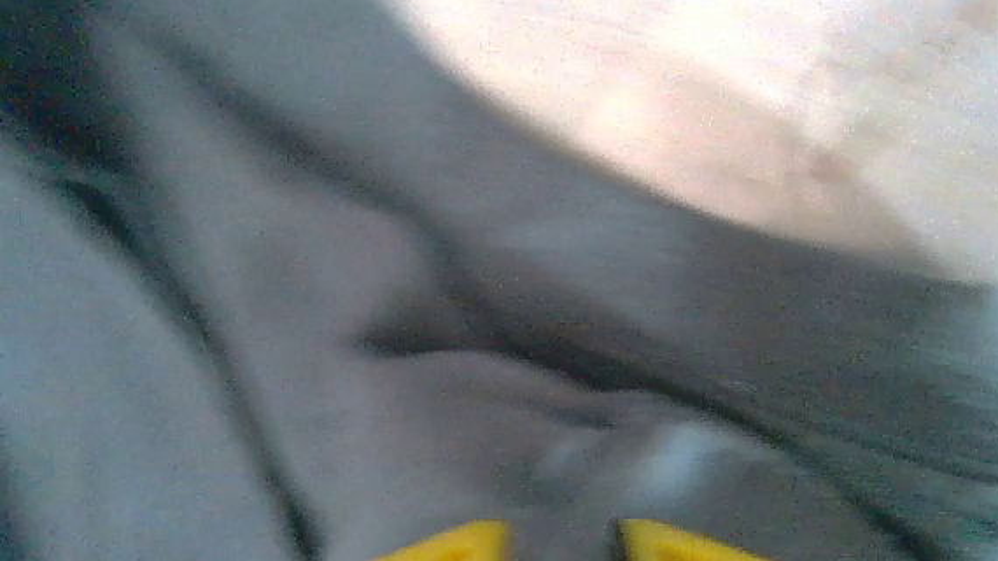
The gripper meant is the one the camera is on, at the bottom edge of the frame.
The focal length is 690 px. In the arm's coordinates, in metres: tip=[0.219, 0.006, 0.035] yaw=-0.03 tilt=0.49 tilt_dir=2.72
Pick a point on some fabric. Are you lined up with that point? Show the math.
Fabric: pixel (328, 316)
Going straight down, the gripper lands at: (628, 470)
Offset right in the image ≈ -0.064 m
Offset up in the image ≈ 0.019 m
Image right, in the arm's axes = (cos(yaw), sin(yaw)) = (cos(-0.03), sin(-0.03)) = (1.000, -0.030)
Image up, in the arm's axes = (-sin(yaw), cos(yaw)) = (0.030, 1.000)
Move = offset right · image right + offset up · image up = -0.064 · (1.000, -0.030) + 0.019 · (0.030, 1.000) = (-0.063, 0.021) m
Target = tip + move = (0.219, 0.006) + (-0.063, 0.021) = (0.156, 0.027) m
Distance to move = √((-0.063)² + 0.021²) = 0.066 m
Lined up (within 0.02 m)? 0.066 ≥ 0.02, so no
